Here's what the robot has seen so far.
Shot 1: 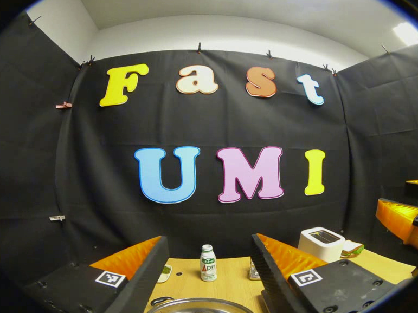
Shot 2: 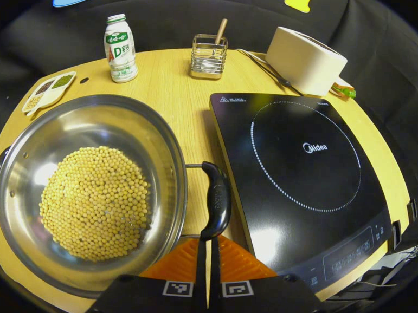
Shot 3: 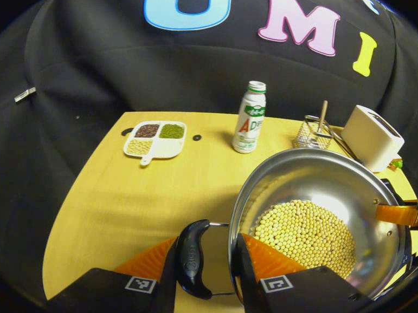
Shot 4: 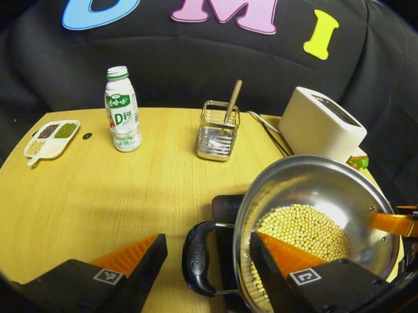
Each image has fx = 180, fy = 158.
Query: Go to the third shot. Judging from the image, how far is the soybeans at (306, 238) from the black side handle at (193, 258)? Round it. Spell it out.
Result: Eighteen centimetres
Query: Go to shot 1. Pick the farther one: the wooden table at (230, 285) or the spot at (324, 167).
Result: The spot at (324, 167)
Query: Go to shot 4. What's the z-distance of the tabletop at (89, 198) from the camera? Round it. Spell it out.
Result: Twenty-six centimetres
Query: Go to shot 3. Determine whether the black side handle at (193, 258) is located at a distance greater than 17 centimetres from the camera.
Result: No
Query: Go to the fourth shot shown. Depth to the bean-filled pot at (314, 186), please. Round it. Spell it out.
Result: Twenty-three centimetres
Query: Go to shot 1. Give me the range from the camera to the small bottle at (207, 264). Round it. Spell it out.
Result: Fifty-three centimetres
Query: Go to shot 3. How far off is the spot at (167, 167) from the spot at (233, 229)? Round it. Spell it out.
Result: Thirty centimetres
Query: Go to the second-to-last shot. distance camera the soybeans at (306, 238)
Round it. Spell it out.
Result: Nineteen centimetres
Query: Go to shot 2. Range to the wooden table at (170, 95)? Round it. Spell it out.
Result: Thirty-three centimetres
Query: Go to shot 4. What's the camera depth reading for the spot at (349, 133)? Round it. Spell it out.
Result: Twenty-six centimetres
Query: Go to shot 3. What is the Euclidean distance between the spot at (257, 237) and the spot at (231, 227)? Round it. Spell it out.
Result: Nine centimetres
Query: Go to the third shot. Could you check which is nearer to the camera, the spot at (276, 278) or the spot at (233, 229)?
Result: The spot at (276, 278)
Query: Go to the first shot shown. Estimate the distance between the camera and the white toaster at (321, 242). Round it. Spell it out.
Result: Forty-seven centimetres
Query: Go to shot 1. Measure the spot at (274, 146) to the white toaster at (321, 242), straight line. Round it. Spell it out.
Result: Sixty-two centimetres
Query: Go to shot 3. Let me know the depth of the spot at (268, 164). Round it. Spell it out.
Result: Nineteen centimetres
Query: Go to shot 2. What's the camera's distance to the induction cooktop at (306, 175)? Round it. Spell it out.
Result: Nineteen centimetres
